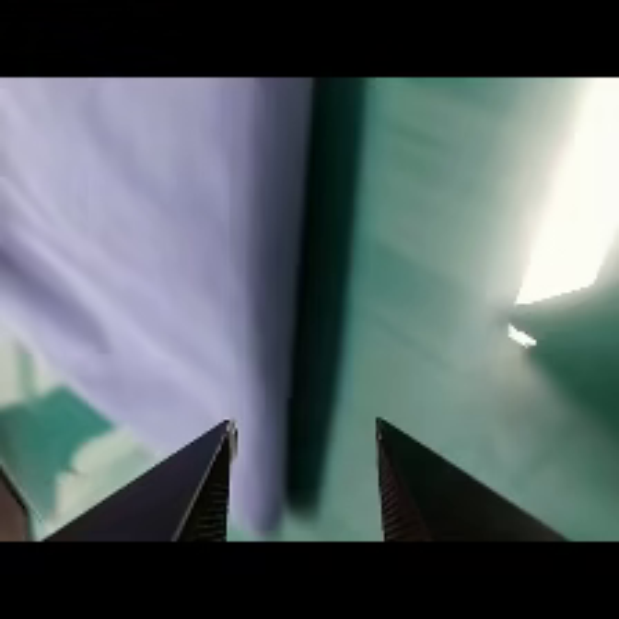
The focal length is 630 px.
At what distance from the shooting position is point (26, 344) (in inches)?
16.77

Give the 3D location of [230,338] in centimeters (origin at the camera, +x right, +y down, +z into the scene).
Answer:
(-1.4, -0.2, 23.3)

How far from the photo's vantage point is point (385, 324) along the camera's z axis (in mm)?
188

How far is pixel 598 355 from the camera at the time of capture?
0.14 metres

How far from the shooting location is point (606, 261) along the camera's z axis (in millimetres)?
137

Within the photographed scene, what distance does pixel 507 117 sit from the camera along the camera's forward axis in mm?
144

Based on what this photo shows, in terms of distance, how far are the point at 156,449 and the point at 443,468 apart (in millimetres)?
207

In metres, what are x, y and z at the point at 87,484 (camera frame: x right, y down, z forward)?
(-0.122, 0.095, 0.424)

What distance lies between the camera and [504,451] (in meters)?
0.17

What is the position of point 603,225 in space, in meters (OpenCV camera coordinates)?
(0.071, -0.025, 0.135)

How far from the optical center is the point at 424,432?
0.622 ft

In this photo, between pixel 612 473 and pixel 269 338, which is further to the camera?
pixel 269 338

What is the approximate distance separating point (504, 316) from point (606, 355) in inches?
0.98

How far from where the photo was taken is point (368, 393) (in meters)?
0.20

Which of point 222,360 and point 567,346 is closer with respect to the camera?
point 567,346

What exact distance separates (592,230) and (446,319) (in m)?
0.04

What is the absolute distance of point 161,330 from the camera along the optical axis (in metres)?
0.27

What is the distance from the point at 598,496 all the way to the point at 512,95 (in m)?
0.10

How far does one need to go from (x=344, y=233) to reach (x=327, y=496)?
100mm

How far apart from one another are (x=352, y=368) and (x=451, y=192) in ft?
0.22
